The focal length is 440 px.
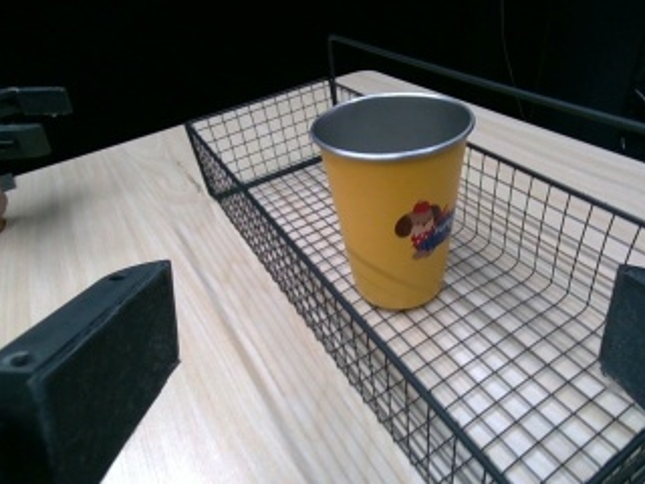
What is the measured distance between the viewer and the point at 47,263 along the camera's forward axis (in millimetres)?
375

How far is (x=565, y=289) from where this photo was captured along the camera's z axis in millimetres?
269

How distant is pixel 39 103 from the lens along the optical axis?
0.420 metres

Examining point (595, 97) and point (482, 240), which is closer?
point (482, 240)

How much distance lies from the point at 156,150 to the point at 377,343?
46.2 centimetres

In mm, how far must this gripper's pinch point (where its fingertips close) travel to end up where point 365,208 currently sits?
114

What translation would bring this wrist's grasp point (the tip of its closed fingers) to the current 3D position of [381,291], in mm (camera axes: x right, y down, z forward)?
(22, 23, 151)

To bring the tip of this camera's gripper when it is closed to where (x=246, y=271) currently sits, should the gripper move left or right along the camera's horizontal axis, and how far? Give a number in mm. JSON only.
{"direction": "left", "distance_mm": 70}

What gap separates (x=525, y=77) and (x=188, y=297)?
5.142ft

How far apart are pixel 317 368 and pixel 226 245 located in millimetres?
150

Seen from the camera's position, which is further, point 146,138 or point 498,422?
point 146,138

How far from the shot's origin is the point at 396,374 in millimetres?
238

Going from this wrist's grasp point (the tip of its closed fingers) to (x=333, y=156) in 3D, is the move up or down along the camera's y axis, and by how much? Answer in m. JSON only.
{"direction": "up", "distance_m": 0.048}

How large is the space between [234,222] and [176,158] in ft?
0.576

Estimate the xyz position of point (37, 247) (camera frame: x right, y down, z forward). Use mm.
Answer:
(-252, 5, 399)

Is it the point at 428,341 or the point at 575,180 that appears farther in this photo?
the point at 575,180

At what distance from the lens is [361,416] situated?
0.731 feet

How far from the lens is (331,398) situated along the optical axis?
23.4 cm

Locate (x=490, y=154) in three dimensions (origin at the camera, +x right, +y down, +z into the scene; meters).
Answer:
(0.108, -0.056, 0.274)

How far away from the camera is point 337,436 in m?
0.216

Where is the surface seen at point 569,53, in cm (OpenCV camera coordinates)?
(80.4, -61.3, 137.7)

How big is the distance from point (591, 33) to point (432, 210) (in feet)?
4.817

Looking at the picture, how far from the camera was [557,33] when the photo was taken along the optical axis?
1.377 m

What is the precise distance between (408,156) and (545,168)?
255 mm

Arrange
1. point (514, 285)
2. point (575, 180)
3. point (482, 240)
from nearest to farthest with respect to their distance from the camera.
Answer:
1. point (514, 285)
2. point (482, 240)
3. point (575, 180)

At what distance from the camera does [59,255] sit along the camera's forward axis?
1.260 feet

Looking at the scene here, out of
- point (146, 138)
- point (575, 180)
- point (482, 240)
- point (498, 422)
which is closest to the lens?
point (498, 422)
